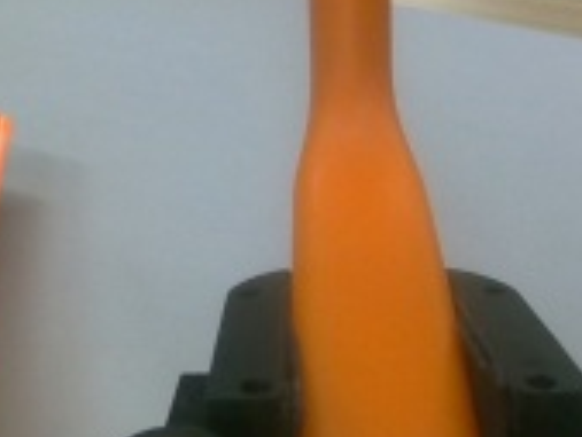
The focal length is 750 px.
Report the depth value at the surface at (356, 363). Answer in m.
The depth is 0.089 m.
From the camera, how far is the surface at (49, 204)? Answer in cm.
The camera is 27.6 cm from the surface at (49, 204).
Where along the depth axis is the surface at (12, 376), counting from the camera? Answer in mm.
Looks like 209 mm.
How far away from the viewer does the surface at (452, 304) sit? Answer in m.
It's 0.101 m away.
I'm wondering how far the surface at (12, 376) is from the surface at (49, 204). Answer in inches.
My estimate is 3.3 in.
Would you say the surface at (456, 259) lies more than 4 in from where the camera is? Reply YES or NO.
YES
